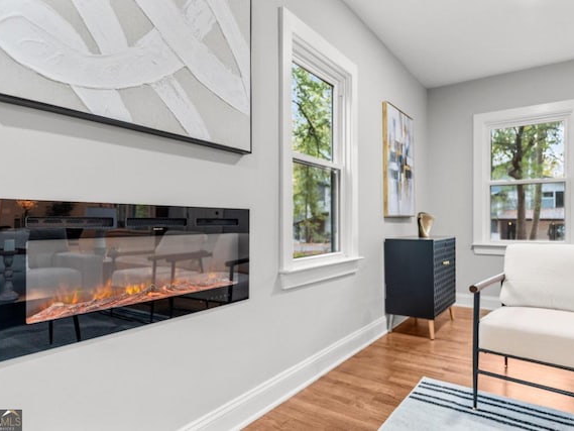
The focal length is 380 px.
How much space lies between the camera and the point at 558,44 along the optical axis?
3590mm

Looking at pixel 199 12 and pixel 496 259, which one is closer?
pixel 199 12

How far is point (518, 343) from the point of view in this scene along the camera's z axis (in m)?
1.97

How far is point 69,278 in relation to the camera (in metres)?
1.21

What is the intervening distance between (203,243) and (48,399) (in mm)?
774

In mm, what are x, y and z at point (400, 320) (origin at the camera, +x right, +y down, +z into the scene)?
(1132, 1042, 3802)

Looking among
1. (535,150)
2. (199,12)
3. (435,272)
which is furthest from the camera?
(535,150)

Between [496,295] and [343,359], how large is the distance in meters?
2.50

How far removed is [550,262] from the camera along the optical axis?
246cm

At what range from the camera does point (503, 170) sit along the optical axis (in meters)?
4.36

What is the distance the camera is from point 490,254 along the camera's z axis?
436 centimetres

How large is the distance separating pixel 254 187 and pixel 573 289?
2.00 metres

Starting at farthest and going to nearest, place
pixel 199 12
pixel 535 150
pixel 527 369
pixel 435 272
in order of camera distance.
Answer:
pixel 535 150 > pixel 435 272 > pixel 527 369 > pixel 199 12

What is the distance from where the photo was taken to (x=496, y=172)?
4.40 m

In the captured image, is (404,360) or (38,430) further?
(404,360)

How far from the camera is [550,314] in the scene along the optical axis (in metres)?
2.18

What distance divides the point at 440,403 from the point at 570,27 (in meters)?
3.27

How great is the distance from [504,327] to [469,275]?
105 inches

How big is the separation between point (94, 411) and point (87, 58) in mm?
1165

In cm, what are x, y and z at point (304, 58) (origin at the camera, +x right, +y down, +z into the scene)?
(11, -104, 251)

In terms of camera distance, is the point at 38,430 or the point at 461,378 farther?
the point at 461,378

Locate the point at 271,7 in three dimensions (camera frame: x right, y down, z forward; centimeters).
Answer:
(-8, -115, 209)

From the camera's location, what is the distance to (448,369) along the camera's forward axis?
259 centimetres
